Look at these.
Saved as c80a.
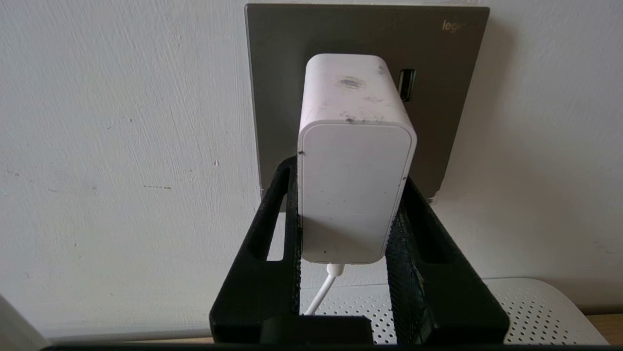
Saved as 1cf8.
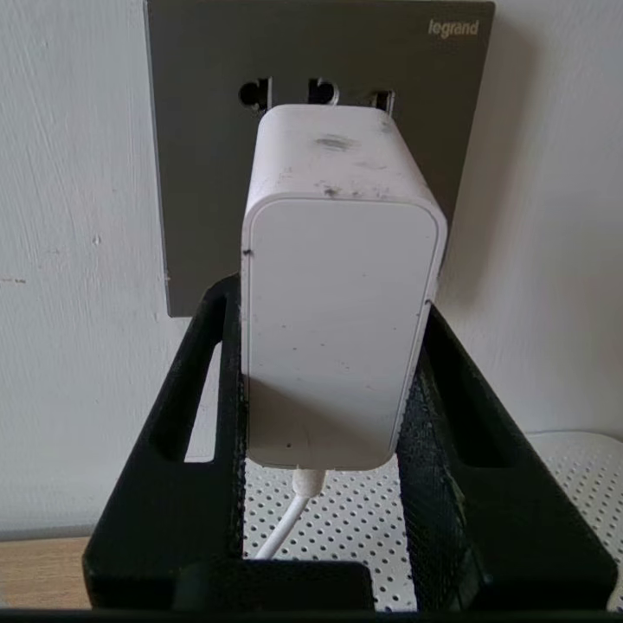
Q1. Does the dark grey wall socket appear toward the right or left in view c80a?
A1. Right.

